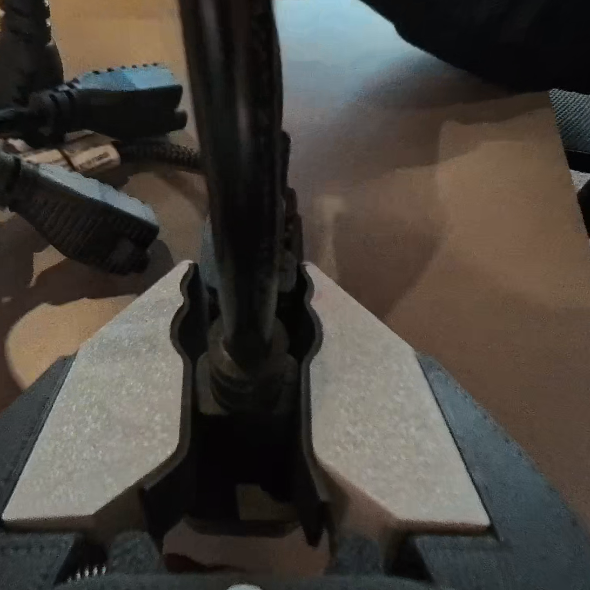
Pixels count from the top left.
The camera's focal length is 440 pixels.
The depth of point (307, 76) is 26.2 cm.
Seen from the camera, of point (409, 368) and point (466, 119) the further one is point (466, 119).
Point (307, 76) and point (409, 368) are 22.0 cm apart.
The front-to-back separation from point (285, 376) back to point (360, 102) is 16.4 cm.
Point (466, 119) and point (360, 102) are 6.5 cm apart.
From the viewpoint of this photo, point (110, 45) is 23.8 cm away.
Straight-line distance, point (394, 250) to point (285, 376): 13.5 cm.
